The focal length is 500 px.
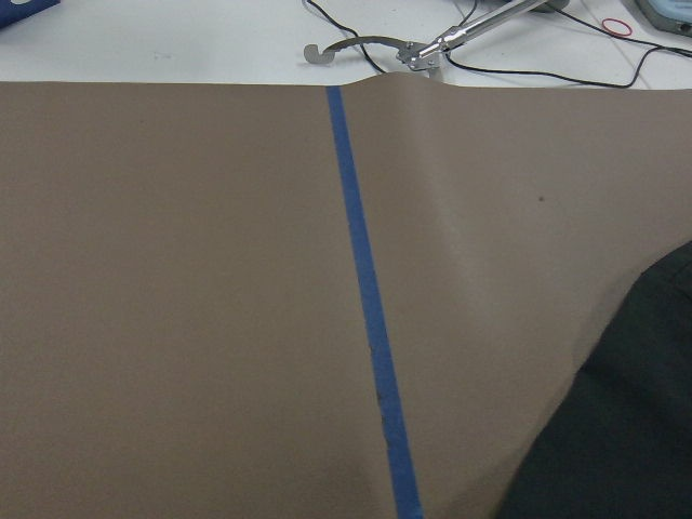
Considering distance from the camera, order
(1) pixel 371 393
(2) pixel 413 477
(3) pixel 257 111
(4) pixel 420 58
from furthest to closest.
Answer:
(4) pixel 420 58, (3) pixel 257 111, (1) pixel 371 393, (2) pixel 413 477

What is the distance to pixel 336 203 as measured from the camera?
0.297 m

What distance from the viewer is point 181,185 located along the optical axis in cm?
29.4

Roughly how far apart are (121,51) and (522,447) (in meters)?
0.548

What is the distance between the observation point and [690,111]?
38.9 cm

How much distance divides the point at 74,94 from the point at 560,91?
0.351 m

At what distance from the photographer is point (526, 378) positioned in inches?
9.52

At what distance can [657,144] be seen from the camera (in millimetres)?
361

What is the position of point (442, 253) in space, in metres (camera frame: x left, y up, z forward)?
(-0.054, 0.005, 0.282)

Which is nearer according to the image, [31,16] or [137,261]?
[137,261]

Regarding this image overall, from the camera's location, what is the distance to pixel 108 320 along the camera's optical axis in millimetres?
239

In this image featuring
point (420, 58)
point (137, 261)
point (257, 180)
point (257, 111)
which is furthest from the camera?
point (420, 58)

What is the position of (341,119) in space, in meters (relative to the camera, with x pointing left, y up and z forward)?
(0.004, 0.097, 0.343)

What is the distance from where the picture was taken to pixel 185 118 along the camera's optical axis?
329 millimetres

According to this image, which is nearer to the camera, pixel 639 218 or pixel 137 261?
pixel 137 261

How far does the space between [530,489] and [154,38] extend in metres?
0.574

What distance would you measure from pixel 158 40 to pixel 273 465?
20.32 inches

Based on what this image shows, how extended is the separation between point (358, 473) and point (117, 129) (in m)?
0.252

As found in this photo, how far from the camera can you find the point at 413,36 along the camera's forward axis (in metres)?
0.616

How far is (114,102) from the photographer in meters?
0.331

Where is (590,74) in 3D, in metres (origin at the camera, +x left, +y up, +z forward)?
(-0.296, 0.228, 0.607)

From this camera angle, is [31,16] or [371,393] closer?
[371,393]

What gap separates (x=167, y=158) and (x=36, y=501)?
193 millimetres
